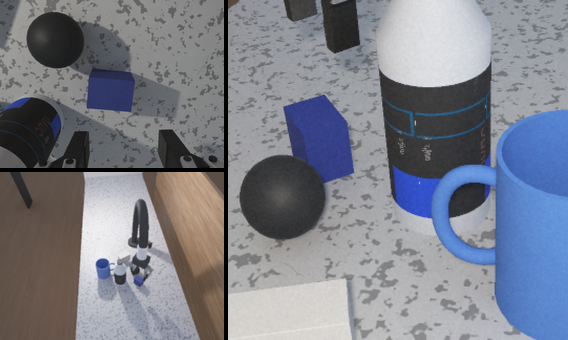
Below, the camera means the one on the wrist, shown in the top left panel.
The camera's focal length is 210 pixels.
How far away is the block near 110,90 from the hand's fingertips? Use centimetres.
approximately 6.3 centimetres
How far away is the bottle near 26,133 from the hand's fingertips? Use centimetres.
approximately 8.4 centimetres
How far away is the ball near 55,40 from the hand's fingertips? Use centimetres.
approximately 10.8 centimetres
